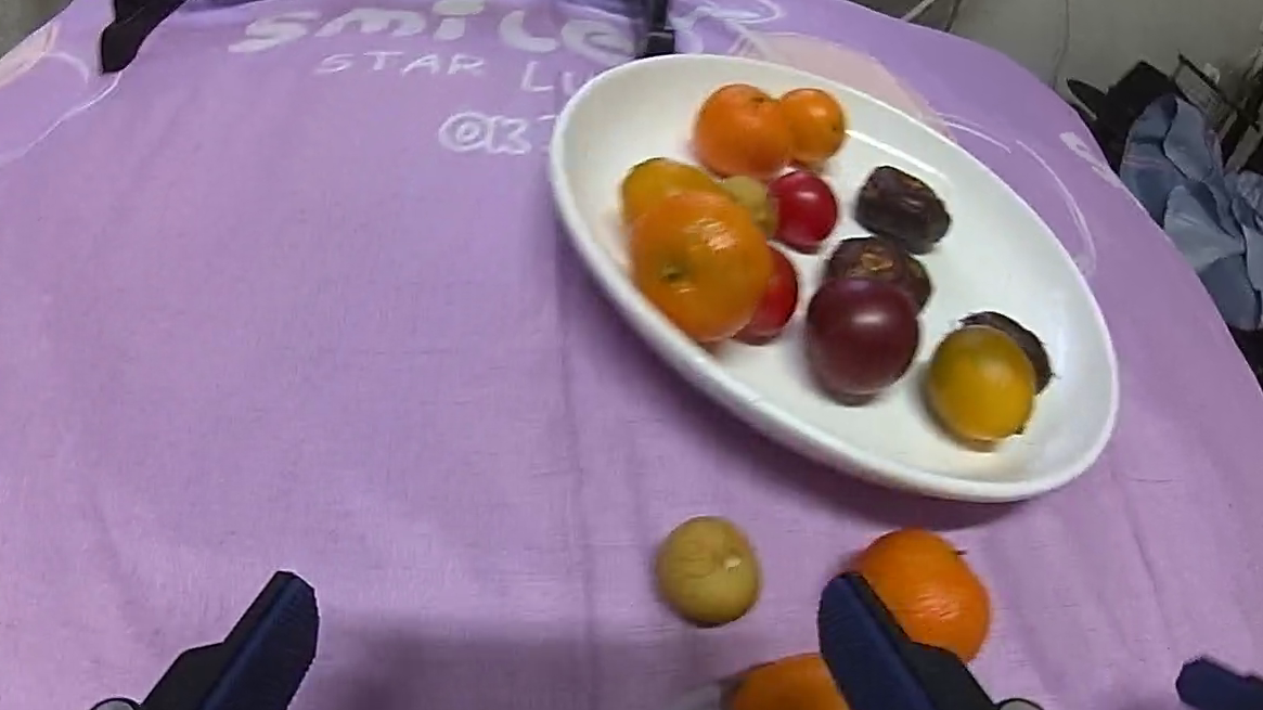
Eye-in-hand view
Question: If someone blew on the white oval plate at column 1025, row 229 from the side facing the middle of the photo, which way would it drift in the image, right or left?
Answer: right

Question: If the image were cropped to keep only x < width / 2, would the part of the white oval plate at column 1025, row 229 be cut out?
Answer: yes

